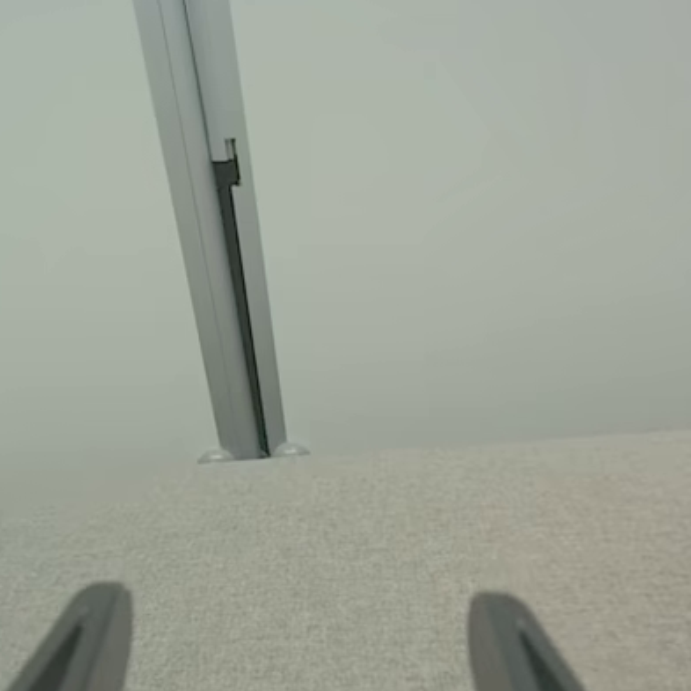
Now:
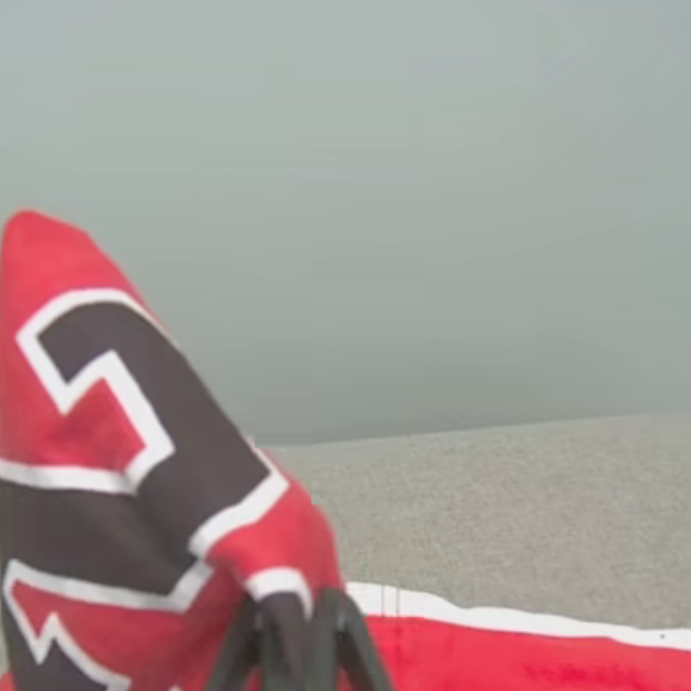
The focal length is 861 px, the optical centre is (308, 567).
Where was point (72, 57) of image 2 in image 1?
[438, 186]
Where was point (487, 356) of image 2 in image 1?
out of view
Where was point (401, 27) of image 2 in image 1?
out of view
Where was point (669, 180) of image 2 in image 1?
out of view
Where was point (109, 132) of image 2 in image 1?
[458, 243]
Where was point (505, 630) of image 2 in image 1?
out of view
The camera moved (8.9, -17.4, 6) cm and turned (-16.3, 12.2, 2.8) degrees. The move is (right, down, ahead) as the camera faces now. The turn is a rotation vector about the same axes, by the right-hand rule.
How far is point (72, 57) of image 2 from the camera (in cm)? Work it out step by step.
In image 1: (438, 186)
Lens distortion: too large to triangulate
Estimated depth ~ 50.1 cm
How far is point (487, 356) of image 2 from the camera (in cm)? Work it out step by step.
In image 1: out of view, so can't triangulate
Estimated depth ~ 68.0 cm
